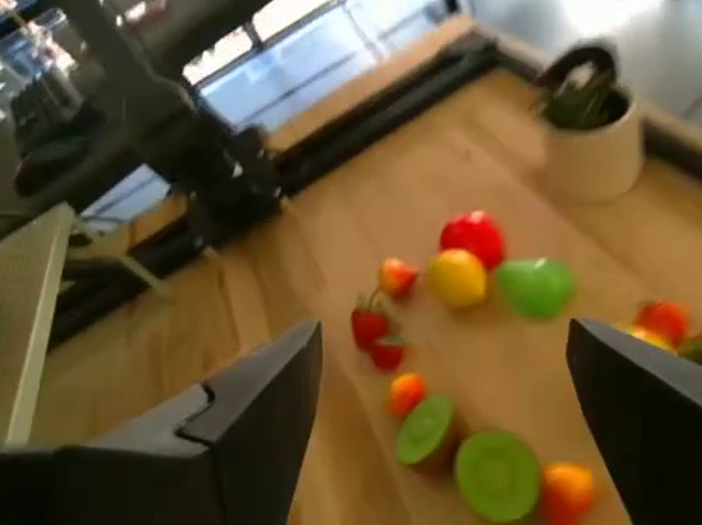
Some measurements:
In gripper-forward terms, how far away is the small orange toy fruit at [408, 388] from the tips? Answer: The approach depth from the fingertips to the small orange toy fruit at [408, 388] is about 0.195 m.
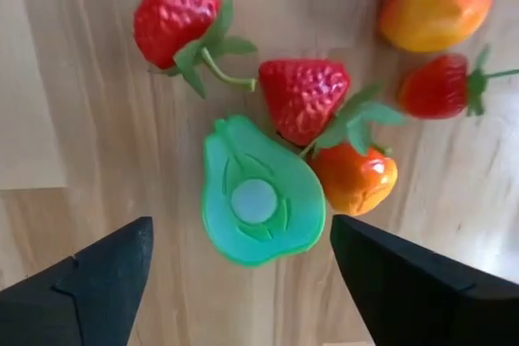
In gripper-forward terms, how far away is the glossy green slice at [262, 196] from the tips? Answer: The approach depth from the fingertips to the glossy green slice at [262, 196] is about 0.012 m.
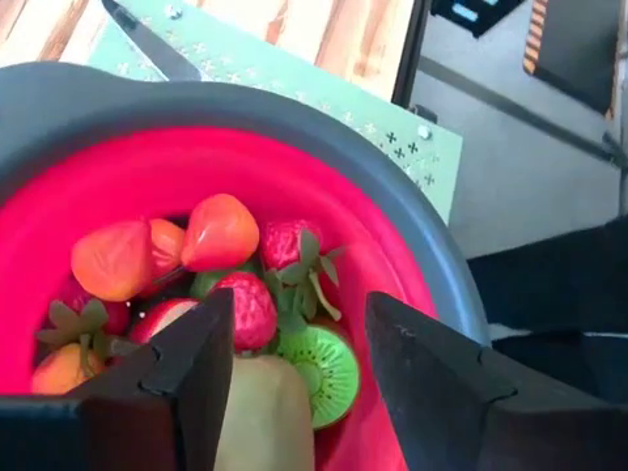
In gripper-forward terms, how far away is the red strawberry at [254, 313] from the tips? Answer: The approach depth from the fingertips to the red strawberry at [254, 313] is about 0.048 m.
